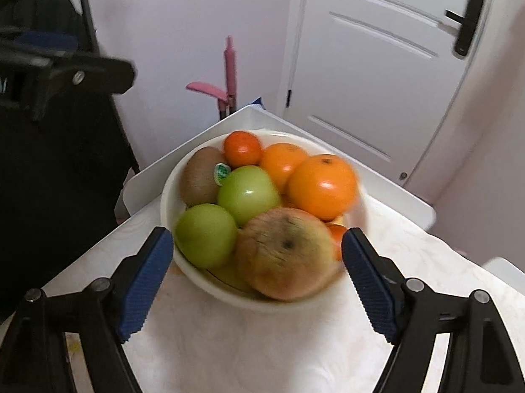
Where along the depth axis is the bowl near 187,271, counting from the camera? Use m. Approximately 0.173 metres.
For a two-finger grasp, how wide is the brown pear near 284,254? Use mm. Approximately 69 millimetres.
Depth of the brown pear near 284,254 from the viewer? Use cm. Approximately 15.5 centimetres.
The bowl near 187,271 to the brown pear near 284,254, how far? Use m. Approximately 0.073 metres.
